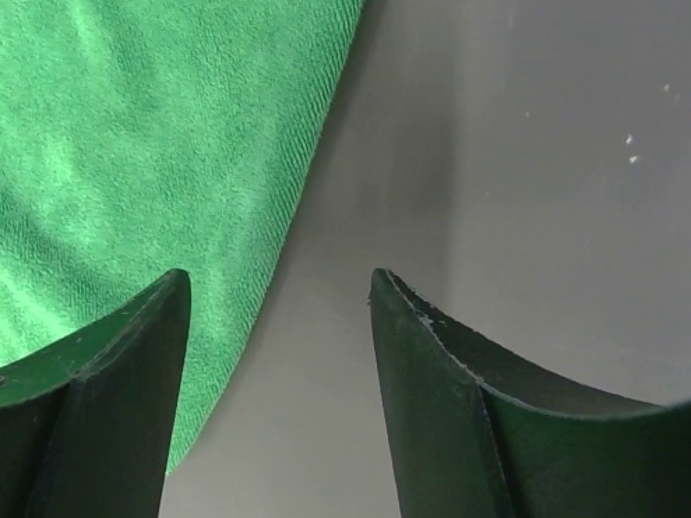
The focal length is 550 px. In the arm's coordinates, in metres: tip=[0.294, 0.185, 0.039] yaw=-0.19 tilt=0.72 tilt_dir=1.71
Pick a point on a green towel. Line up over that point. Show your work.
Green towel: pixel (95, 57)
Going straight down, the gripper lands at: (303, 256)
Error right in the image ≈ -0.068 m
Error up in the image ≈ 0.062 m
Image right, in the arm's axes = (cos(yaw), sin(yaw)) = (cos(-0.19), sin(-0.19)) = (0.982, -0.189)
Image up, in the arm's axes = (-sin(yaw), cos(yaw)) = (0.189, 0.982)
Move = error right × image right + error up × image up = -0.068 × (0.982, -0.189) + 0.062 × (0.189, 0.982) = (-0.055, 0.074) m
New position = tip + move = (0.294, 0.185) + (-0.055, 0.074) = (0.239, 0.259) m
Length of the move = √((-0.055)² + 0.074²) = 0.092 m
Lined up already (within 0.02 m)? 0.092 ≥ 0.02, so no
